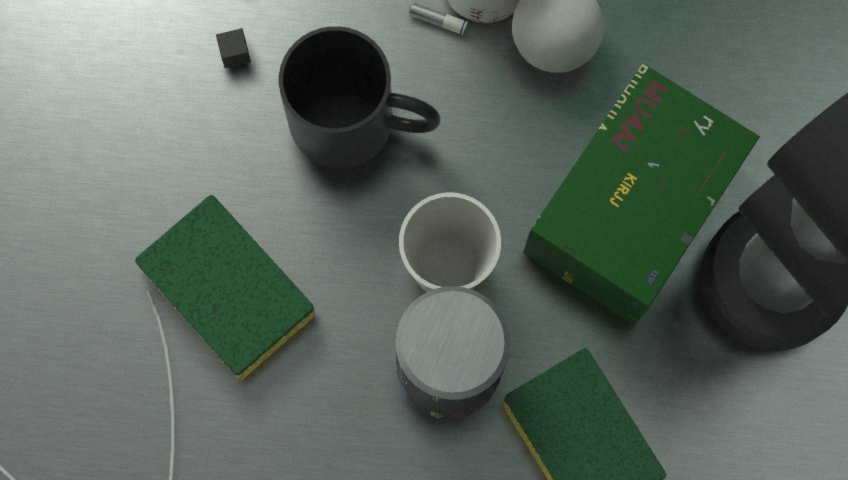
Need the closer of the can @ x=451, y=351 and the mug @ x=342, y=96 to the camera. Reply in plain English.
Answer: Checking the can @ x=451, y=351 against the mug @ x=342, y=96, the one with less depth is the can.
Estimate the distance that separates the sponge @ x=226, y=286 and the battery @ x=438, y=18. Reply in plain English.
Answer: A straight line from the sponge @ x=226, y=286 to the battery @ x=438, y=18 would be 25.6 centimetres long.
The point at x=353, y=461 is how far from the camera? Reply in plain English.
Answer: The picture puts the point at x=353, y=461 at a depth of 107.7 centimetres.
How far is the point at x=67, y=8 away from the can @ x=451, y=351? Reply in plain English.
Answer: Measured in 3D, the distance from the point at x=67, y=8 to the can @ x=451, y=351 is 41.3 centimetres.
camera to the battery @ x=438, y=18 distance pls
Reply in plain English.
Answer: In this image, the depth of the battery @ x=438, y=18 is roughly 114.4 centimetres.
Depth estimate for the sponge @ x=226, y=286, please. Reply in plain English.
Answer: From the viewpoint of this photo, the sponge @ x=226, y=286 is 107.8 centimetres away.
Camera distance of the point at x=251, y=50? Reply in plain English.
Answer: From the viewpoint of this photo, the point at x=251, y=50 is 114.8 centimetres away.
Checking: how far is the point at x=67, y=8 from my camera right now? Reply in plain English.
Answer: The point at x=67, y=8 appears at a camera distance of 115.4 centimetres.
